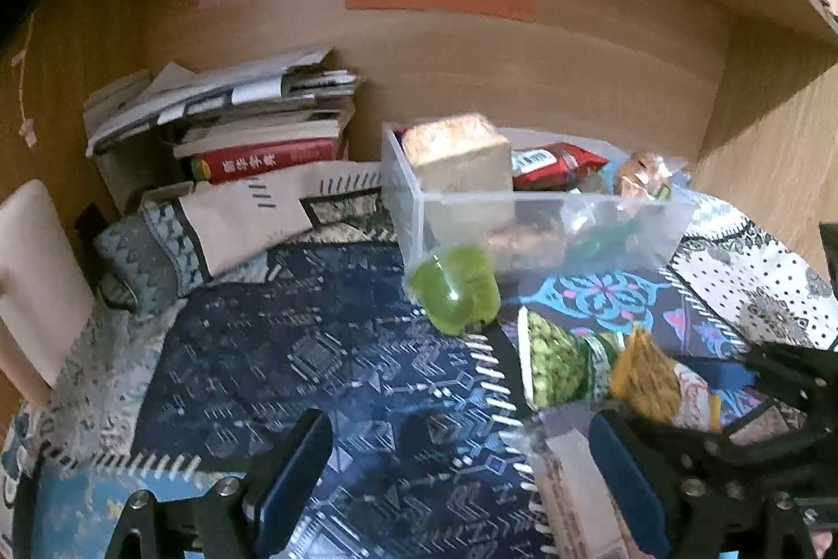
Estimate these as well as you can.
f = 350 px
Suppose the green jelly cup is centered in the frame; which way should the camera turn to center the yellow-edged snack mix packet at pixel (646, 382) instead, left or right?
Right
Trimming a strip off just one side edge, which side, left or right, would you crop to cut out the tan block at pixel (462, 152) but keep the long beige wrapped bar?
Left
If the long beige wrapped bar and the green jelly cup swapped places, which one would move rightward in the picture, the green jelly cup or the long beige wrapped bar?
The green jelly cup
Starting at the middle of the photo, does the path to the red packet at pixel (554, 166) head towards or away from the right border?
Towards
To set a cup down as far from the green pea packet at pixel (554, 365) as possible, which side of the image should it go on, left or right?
Left
